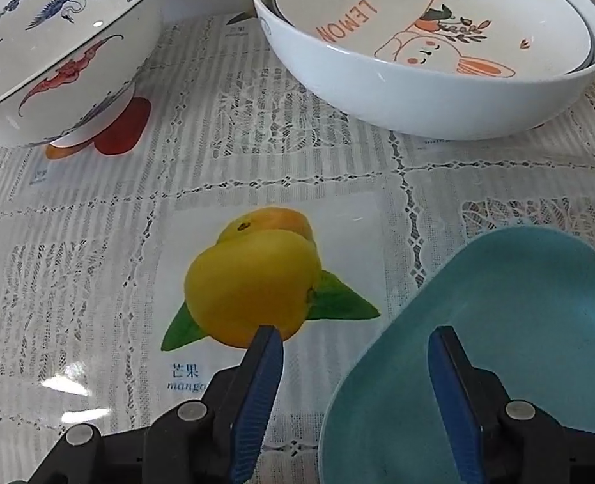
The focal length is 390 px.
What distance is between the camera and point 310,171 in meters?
0.189

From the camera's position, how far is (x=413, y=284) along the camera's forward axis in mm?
157

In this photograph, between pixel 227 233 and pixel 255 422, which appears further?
pixel 227 233

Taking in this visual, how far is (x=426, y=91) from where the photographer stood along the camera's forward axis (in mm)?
133

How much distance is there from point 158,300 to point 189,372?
0.114 feet

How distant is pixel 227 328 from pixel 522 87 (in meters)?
0.148

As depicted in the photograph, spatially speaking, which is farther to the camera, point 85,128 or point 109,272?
point 85,128

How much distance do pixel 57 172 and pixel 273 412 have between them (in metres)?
0.195

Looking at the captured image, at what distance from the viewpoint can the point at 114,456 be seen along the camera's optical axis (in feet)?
0.230

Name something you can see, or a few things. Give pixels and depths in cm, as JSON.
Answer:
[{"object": "fruit-print tablecloth", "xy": [62, 279], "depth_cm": 17.7}]

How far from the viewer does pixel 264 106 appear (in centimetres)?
21.9

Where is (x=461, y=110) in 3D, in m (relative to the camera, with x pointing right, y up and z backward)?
(0.064, 0.053, -0.141)

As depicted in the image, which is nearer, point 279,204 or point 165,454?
point 165,454

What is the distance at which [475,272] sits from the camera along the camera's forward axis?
0.452 ft

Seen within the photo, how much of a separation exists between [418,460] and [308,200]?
0.395ft

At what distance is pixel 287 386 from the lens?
0.474ft

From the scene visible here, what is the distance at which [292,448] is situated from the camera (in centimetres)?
13.3

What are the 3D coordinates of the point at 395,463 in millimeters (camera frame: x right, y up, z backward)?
(32, -80, -122)
